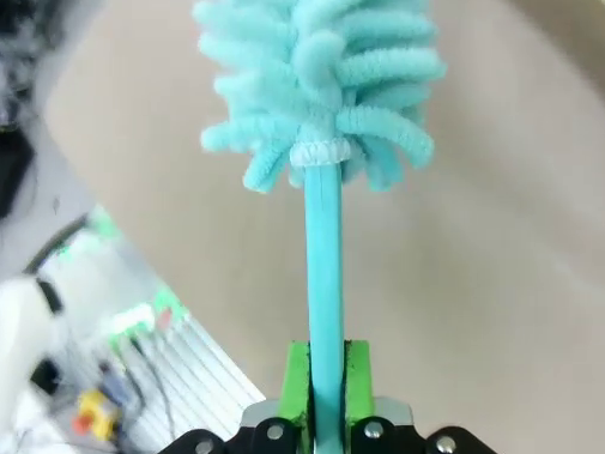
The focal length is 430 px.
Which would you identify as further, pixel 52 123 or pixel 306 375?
pixel 52 123

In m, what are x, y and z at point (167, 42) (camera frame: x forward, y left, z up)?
(0.425, 0.146, 0.199)

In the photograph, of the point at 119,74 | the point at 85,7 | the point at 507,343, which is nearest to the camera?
the point at 507,343

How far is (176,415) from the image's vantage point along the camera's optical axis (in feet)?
2.230

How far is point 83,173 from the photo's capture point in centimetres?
48.8

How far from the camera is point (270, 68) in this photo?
108mm

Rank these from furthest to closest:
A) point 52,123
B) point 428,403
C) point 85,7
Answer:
point 85,7, point 52,123, point 428,403

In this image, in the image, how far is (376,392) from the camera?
0.402 meters

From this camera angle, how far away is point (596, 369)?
32.2 cm

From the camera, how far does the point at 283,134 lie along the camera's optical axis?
0.382ft

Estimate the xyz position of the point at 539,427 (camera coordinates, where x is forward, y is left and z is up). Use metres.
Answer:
(0.348, -0.231, -0.192)

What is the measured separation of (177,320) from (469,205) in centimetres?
47.0

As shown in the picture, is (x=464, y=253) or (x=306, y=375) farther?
(x=464, y=253)

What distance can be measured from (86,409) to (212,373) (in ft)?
0.941

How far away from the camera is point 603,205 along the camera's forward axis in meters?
0.304

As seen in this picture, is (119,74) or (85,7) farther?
(85,7)

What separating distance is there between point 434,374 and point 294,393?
0.307 m

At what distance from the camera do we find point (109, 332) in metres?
0.587

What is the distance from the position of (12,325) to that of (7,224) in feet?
5.866

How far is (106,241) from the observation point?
0.633 metres

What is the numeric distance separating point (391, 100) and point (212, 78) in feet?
1.113

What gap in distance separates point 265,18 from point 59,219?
184.9 centimetres

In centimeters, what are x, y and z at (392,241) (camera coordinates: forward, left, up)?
(37.5, -7.8, -1.2)
